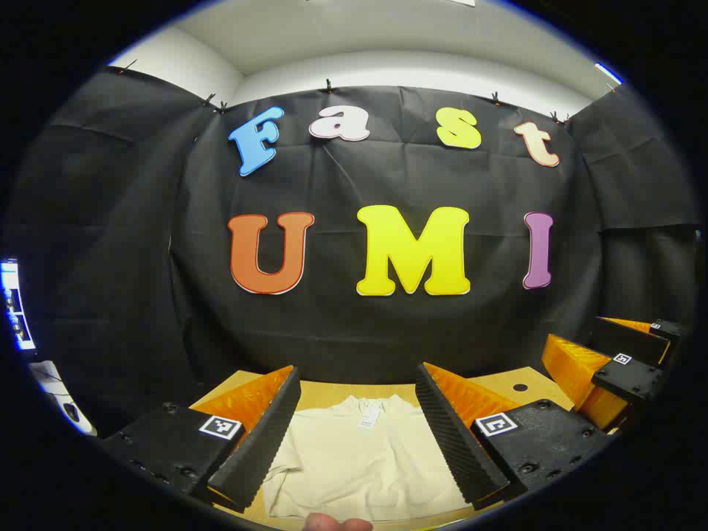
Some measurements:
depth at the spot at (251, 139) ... 729mm
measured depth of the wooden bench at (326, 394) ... 592mm
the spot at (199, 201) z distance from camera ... 718mm
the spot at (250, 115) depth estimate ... 740mm
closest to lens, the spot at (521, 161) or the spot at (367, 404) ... the spot at (367, 404)
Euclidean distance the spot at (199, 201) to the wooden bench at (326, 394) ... 870mm
